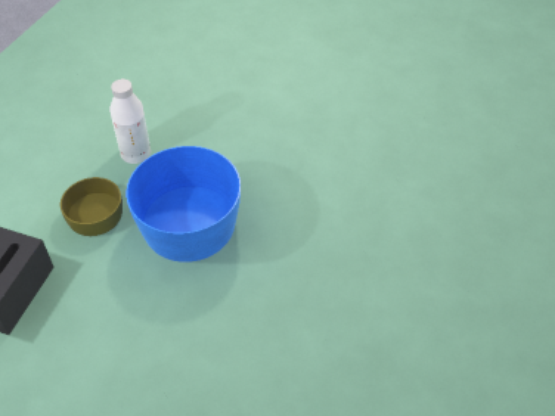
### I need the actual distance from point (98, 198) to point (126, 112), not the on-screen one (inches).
about 5.5 in

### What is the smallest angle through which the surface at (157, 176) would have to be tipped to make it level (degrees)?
about 82°

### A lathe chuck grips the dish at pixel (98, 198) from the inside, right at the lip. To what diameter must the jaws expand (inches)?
about 3.3 in

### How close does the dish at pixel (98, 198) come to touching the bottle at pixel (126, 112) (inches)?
about 2.6 in

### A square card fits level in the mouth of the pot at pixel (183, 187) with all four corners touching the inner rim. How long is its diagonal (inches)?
about 6.2 in

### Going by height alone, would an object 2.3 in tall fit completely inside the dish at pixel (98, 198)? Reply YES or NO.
NO

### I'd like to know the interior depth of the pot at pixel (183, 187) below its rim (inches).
about 3.1 in

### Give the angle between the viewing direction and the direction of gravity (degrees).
about 38°

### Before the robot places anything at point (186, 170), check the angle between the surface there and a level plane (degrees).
about 81°

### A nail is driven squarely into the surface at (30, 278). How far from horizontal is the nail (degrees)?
about 0°

